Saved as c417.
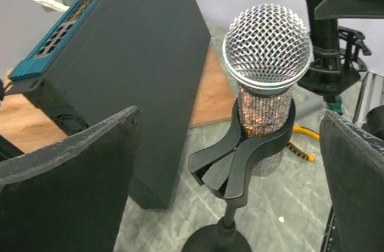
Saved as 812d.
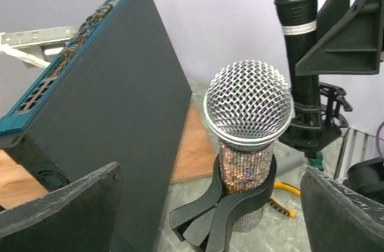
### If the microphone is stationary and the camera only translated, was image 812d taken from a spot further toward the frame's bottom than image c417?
no

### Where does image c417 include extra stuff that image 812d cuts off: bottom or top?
bottom

